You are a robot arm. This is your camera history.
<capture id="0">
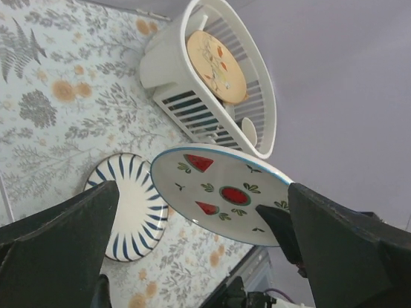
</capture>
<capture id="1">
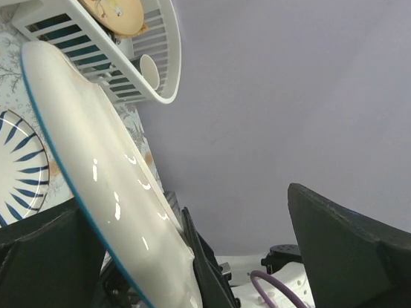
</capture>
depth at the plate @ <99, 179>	0.107 m.
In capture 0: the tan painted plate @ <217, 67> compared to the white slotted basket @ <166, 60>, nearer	The white slotted basket.
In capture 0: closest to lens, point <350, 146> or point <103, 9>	Point <103, 9>.
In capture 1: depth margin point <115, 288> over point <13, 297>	0.567 m.
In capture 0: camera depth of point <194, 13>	0.714 m.
